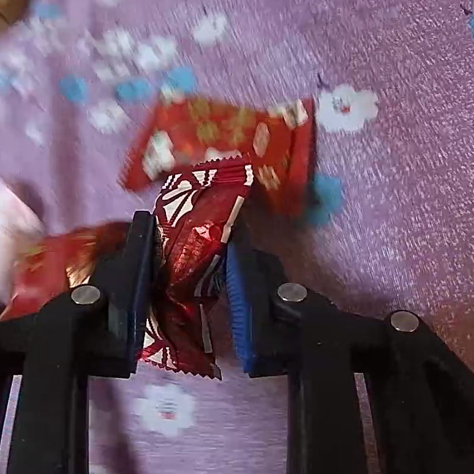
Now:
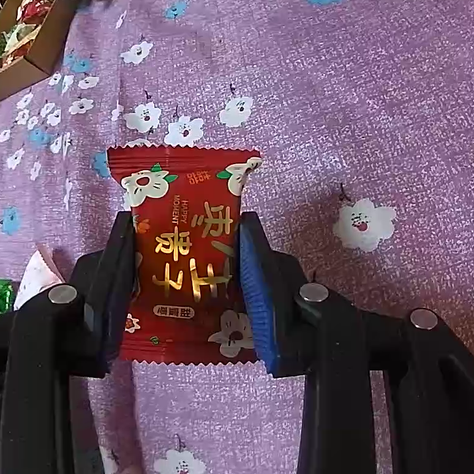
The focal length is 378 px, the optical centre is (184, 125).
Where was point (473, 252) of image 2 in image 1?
[459, 131]
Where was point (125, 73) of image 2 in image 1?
[95, 8]
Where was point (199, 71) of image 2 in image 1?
out of view
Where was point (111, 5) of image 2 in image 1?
out of view
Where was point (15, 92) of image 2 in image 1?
out of view
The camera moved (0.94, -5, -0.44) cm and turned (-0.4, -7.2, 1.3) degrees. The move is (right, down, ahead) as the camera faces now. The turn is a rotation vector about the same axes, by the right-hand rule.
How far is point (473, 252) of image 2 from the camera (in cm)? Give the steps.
Same point in image 1: (459, 131)
Lens distortion: too large to triangulate
Depth ≈ 10.6 cm
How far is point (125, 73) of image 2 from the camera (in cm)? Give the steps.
Same point in image 1: (95, 8)
Lens distortion: too large to triangulate
Depth ≈ 28.2 cm
